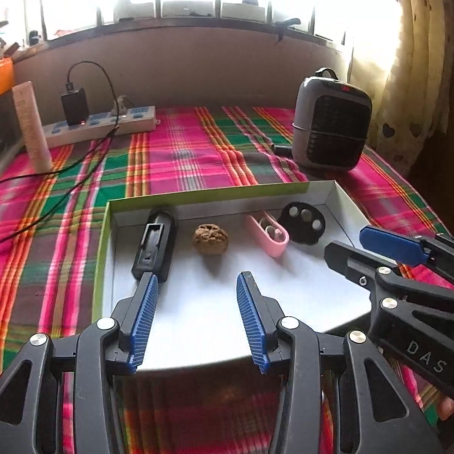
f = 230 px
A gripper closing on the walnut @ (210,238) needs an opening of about 3.0 centimetres.
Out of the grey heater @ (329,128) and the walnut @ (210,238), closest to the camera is the walnut.
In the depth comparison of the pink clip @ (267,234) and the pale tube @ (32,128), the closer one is the pink clip.
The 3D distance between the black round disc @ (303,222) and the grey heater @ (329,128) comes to 15.1 centimetres.
